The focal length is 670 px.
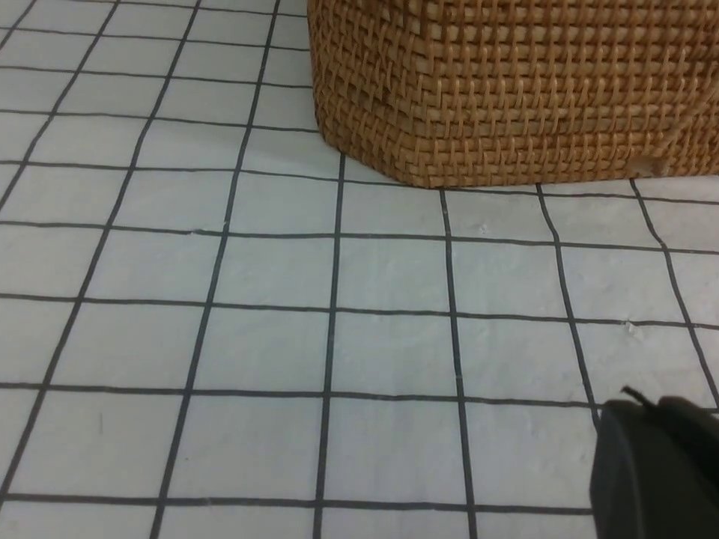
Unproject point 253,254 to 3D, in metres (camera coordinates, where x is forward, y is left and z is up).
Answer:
(0.283, 0.044, 0.006)

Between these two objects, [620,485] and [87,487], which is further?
[87,487]

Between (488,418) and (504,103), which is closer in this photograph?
(488,418)

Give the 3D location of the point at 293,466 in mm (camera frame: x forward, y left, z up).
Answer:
(219, 21, -64)

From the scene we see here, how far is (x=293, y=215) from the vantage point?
30.1 cm

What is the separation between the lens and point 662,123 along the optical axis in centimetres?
30.4

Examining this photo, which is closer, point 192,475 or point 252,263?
point 192,475

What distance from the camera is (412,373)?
0.806ft

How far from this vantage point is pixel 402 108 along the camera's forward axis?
0.29 meters

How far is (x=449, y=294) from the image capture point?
27.3 cm

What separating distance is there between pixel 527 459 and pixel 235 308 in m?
0.12

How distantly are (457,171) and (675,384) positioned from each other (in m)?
0.13

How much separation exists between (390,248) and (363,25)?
9.2cm

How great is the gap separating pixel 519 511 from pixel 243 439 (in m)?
0.09

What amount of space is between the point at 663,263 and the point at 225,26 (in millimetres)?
285

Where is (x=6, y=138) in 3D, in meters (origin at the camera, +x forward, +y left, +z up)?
(0.328, 0.167, 0.062)

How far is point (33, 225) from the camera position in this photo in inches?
11.38

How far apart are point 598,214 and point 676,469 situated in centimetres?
23.9

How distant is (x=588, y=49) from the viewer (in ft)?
0.90

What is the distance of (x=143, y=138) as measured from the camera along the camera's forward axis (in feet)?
1.10

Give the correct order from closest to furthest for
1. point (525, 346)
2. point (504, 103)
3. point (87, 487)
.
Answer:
point (87, 487)
point (525, 346)
point (504, 103)

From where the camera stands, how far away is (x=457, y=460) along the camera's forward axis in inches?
8.76

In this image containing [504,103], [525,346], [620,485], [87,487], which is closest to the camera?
[620,485]
